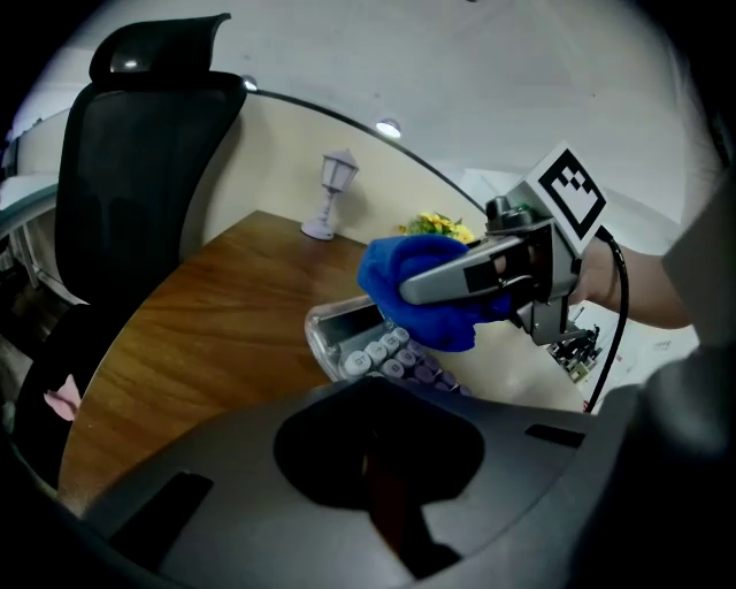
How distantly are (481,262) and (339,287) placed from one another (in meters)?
0.184

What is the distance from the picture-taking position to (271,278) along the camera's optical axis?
0.636 feet

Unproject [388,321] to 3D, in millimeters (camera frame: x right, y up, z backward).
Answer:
(19, -31, -180)

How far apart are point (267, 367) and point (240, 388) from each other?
0.025 meters

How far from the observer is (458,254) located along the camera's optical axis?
5.32 inches

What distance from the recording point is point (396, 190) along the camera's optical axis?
0.414m

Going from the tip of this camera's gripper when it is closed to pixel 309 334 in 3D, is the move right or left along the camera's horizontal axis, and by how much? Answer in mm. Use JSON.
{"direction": "left", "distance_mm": 54}

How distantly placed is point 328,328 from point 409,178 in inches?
17.50

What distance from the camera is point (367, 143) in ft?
1.089

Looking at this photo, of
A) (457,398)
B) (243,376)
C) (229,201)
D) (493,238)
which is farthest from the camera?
(229,201)

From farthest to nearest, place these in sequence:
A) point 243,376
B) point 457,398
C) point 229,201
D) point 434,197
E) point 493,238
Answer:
1. point 434,197
2. point 229,201
3. point 493,238
4. point 243,376
5. point 457,398

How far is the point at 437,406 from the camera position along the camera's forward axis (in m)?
0.061

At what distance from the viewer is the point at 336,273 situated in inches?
10.78

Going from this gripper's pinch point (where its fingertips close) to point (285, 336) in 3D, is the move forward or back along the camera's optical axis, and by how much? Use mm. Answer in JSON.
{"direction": "forward", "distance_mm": 33}

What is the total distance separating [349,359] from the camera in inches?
4.50

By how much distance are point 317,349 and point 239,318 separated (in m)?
0.082

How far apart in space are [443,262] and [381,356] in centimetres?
8.8

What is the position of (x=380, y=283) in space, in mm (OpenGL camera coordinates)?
(9, 7, -150)

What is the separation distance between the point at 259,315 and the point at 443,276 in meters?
0.163

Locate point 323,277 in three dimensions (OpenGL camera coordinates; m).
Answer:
(-0.067, 0.020, -0.248)

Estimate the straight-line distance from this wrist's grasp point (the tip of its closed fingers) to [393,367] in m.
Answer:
0.017

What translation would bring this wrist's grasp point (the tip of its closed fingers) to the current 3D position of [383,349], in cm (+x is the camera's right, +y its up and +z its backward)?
(0.3, 0.8, -2.3)

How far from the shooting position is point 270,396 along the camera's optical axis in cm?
9.8

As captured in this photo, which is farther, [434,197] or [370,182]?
[434,197]

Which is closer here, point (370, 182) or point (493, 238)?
point (493, 238)

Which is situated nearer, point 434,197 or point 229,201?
point 229,201

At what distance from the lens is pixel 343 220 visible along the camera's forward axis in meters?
0.429
